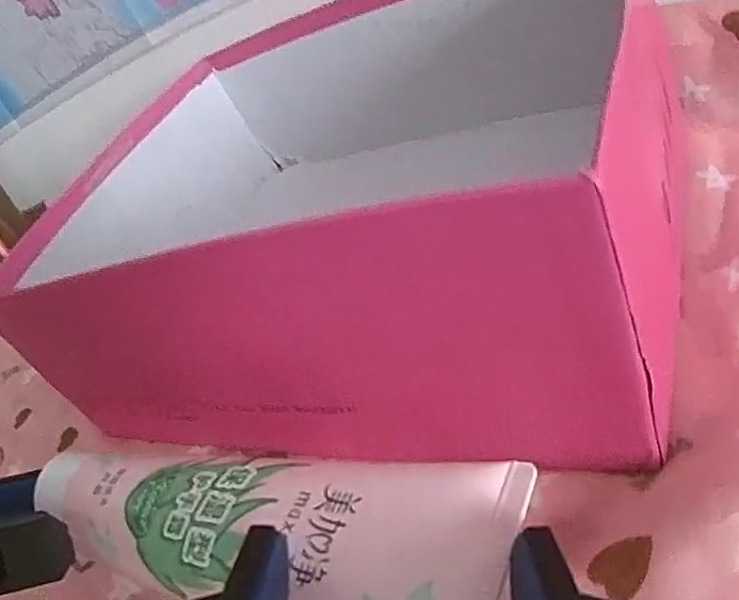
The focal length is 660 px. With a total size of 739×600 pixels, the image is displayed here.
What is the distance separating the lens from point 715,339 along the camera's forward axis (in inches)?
8.00

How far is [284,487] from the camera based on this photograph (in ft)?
0.452

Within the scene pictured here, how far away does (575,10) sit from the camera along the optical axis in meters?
0.312

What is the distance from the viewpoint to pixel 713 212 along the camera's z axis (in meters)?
0.256

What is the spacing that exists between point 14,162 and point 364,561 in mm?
699

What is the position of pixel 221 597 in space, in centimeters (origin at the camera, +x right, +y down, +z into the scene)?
(-2.3, 4.4, 9.0)

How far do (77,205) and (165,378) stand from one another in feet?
0.488

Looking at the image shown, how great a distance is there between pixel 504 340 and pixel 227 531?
0.269ft

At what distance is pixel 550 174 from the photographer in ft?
1.043

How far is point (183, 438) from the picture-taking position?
0.955ft

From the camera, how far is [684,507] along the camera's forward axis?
0.521ft

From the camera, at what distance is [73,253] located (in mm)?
335

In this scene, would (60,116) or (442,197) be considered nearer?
(442,197)

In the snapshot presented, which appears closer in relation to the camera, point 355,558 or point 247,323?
point 355,558

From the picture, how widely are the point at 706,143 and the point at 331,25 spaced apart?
0.225m

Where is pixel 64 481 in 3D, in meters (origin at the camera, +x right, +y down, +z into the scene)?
(-0.091, 0.051, 0.175)

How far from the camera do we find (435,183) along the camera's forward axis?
36.2 cm

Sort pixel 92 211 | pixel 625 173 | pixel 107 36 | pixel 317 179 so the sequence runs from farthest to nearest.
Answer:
pixel 107 36 > pixel 317 179 > pixel 92 211 > pixel 625 173

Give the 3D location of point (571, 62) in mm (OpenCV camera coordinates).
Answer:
(109, -134, 337)

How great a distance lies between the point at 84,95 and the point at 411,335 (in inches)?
19.84

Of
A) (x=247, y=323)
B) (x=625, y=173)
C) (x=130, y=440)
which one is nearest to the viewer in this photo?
(x=625, y=173)

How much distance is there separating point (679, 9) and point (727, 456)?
10.20 inches

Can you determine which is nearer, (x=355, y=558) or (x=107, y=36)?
(x=355, y=558)
